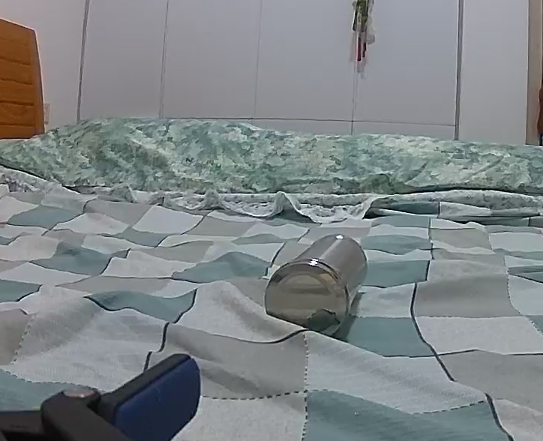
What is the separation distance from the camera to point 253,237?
885 mm

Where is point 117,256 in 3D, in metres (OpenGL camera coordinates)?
(-0.199, -0.046, -0.703)

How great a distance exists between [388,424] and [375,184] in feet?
2.96

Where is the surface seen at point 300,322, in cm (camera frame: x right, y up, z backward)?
(2.1, -7.7, -42.5)

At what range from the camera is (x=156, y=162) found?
128.0 centimetres

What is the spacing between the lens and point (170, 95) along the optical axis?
2.47 metres

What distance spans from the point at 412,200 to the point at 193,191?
45.1 centimetres

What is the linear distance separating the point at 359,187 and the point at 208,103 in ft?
4.75

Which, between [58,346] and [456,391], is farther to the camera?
[58,346]

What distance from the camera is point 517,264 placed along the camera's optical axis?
665 mm

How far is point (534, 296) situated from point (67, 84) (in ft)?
7.86

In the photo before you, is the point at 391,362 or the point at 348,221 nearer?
the point at 391,362

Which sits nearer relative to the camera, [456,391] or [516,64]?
[456,391]

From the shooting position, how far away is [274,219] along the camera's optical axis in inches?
41.09

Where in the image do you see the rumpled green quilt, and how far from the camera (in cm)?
(322, 163), 123.1 cm

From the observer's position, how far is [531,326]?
43.0 centimetres

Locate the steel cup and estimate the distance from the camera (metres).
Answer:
(316, 286), 0.419 metres

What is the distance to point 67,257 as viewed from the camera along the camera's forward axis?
688mm

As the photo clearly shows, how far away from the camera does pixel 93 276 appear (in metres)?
0.62
